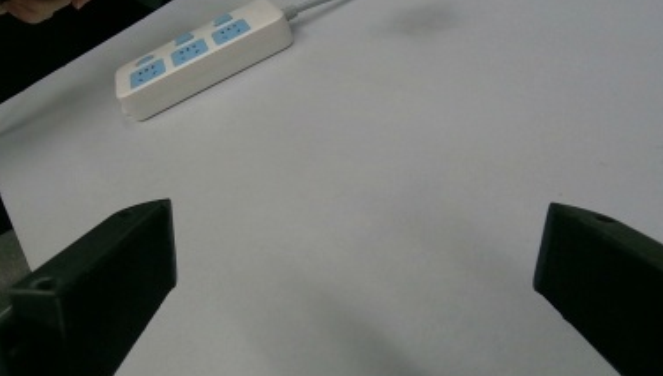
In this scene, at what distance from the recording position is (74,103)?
1.320 feet

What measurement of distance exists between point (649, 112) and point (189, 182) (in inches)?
10.62

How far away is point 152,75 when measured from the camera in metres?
0.323

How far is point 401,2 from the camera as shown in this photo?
1.094ft

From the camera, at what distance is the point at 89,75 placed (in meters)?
0.443

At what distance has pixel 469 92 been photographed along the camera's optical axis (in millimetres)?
242

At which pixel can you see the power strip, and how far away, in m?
(208,55), 0.320 m

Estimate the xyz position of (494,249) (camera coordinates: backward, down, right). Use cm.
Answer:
(-17.5, 2.8, 7.3)

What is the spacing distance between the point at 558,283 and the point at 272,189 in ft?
0.573

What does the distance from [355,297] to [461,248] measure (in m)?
0.054

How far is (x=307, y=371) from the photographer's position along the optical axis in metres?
0.164

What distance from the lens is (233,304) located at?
0.637 ft

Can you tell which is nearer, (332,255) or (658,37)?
(332,255)

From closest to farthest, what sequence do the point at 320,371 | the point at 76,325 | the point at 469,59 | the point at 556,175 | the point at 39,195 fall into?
1. the point at 76,325
2. the point at 320,371
3. the point at 556,175
4. the point at 469,59
5. the point at 39,195

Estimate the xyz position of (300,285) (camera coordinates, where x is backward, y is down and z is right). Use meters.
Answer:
(-0.191, 0.048, -0.016)

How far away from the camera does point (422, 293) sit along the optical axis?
0.172 m

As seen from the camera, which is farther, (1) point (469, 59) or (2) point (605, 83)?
(1) point (469, 59)

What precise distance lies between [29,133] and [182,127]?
0.707ft
